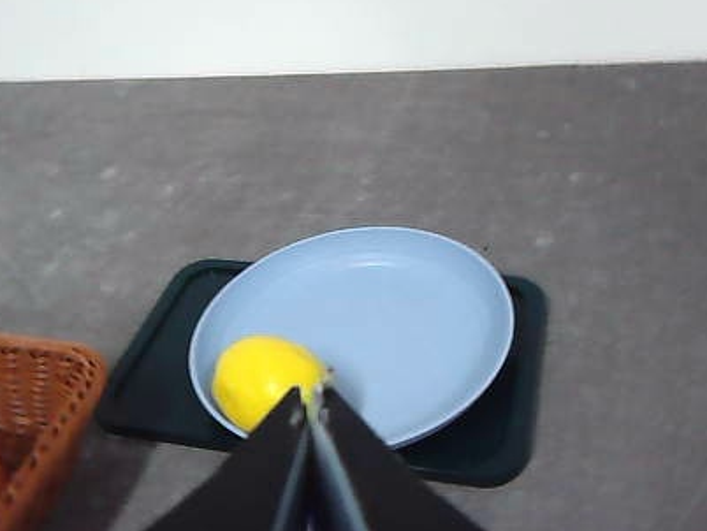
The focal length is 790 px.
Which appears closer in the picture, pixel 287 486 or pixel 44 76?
pixel 287 486

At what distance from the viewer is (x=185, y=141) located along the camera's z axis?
76.2cm

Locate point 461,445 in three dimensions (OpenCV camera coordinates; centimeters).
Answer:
(5.8, 9.8, 43.5)

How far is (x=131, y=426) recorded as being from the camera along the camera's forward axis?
1.551 ft

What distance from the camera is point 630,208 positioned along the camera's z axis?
58.9 cm

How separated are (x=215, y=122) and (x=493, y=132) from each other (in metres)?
0.28

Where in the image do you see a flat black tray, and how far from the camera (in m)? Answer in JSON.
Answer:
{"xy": [509, 442], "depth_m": 0.434}

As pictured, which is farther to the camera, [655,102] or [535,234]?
[655,102]

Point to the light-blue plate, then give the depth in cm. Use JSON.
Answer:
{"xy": [394, 319], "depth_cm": 51.3}

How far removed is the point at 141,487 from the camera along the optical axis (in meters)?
0.45

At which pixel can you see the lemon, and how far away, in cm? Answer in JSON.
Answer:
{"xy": [261, 378], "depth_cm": 42.3}

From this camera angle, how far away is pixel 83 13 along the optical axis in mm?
861

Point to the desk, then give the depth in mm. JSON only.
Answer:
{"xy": [648, 171], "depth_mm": 621}

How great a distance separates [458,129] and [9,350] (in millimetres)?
421

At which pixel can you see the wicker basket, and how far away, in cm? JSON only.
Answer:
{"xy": [25, 364], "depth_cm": 46.2}

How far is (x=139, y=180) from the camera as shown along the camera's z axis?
716 mm

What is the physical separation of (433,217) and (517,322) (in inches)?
5.46

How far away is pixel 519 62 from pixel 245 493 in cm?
75.1

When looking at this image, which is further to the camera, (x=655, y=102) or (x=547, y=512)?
(x=655, y=102)

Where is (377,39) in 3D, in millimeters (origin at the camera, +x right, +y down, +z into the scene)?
(24, -230, 805)

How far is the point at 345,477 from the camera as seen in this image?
0.319 feet

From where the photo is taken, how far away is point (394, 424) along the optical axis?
0.45 m
